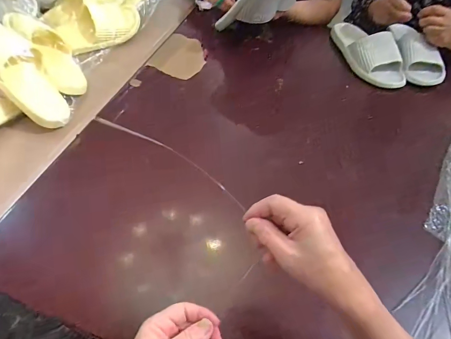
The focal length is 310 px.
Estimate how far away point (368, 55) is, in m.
0.793
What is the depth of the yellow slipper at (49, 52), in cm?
69.7
